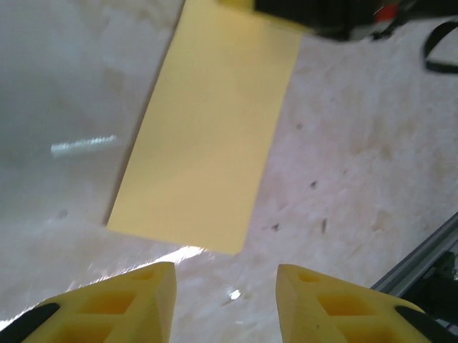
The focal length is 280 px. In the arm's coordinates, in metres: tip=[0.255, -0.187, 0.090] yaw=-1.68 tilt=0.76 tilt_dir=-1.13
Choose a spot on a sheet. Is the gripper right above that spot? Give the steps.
Sheet: at (207, 136)
Spot straight below the gripper: (135, 226)
Offset right in the picture ≈ 0.048 m
Offset up in the picture ≈ 0.052 m
Picture right, in the arm's axes = (cos(yaw), sin(yaw)) = (cos(-1.68), sin(-1.68)) = (-0.109, -0.994)
Picture up, in the arm's axes = (-sin(yaw), cos(yaw)) = (0.994, -0.109)
Move = offset right × picture right + offset up × picture up = 0.048 × (-0.109, -0.994) + 0.052 × (0.994, -0.109) = (0.046, -0.053) m
Goal = tip + move = (0.255, -0.187) + (0.046, -0.053) = (0.301, -0.240) m
Distance to move = √(0.046² + (-0.053)²) = 0.070 m
Lined up (within 0.02 m)? 0.070 ≥ 0.02, so no
